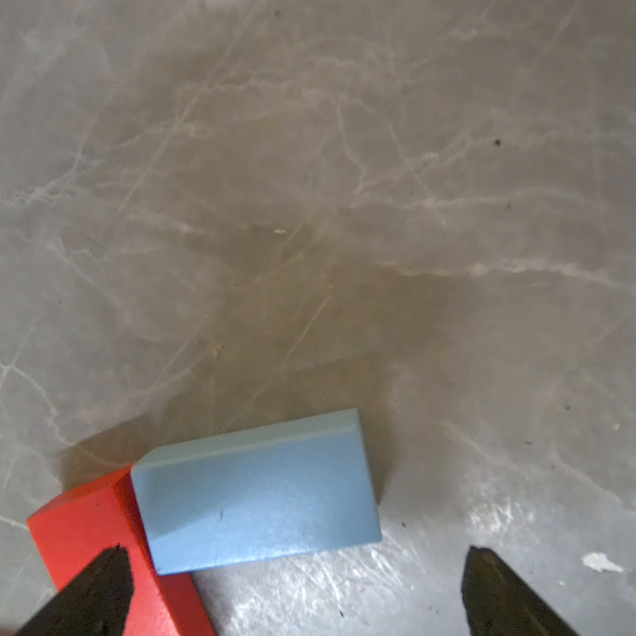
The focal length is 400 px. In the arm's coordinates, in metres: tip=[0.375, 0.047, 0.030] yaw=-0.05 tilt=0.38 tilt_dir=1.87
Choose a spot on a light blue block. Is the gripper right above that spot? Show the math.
Light blue block: at (255, 495)
Going straight down, the gripper lands at: (295, 550)
Error right in the image ≈ -0.011 m
Error up in the image ≈ 0.013 m
Image right, in the arm's axes = (cos(yaw), sin(yaw)) = (cos(-0.05), sin(-0.05)) = (0.999, -0.050)
Image up, in the arm's axes = (-sin(yaw), cos(yaw)) = (0.050, 0.999)
Move = error right × image right + error up × image up = -0.011 × (0.999, -0.050) + 0.013 × (0.050, 0.999) = (-0.010, 0.014) m
Target = tip + move = (0.375, 0.047) + (-0.010, 0.014) = (0.365, 0.061) m
Distance to move = √((-0.010)² + 0.014²) = 0.017 m
Lined up (within 0.02 m)? 0.017 < 0.02, so yes
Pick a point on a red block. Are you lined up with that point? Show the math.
Red block: at (149, 632)
Going straight down, the gripper lands at: (295, 550)
Error right in the image ≈ -0.040 m
Error up in the image ≈ -0.025 m
Image right, in the arm's axes = (cos(yaw), sin(yaw)) = (cos(-0.05), sin(-0.05)) = (0.999, -0.050)
Image up, in the arm's axes = (-sin(yaw), cos(yaw)) = (0.050, 0.999)
Move = error right × image right + error up × image up = -0.040 × (0.999, -0.050) + (-0.025) × (0.050, 0.999) = (-0.041, -0.023) m
Target = tip + move = (0.375, 0.047) + (-0.041, -0.023) = (0.334, 0.024) m
Distance to move = √((-0.041)² + (-0.023)²) = 0.047 m
Lined up (within 0.02 m)? 0.047 ≥ 0.02, so no
